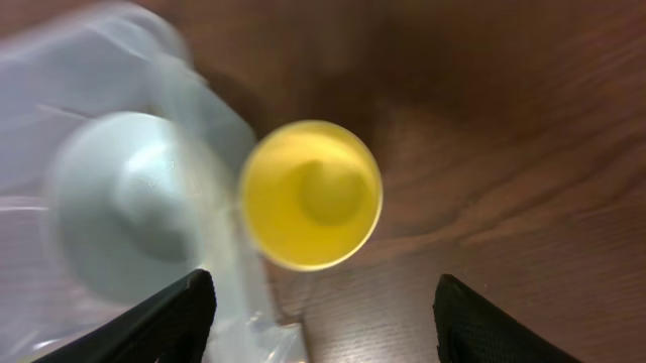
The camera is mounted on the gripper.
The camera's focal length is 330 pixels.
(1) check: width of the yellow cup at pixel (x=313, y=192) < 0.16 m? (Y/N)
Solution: Y
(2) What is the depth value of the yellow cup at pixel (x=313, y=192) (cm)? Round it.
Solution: about 25 cm
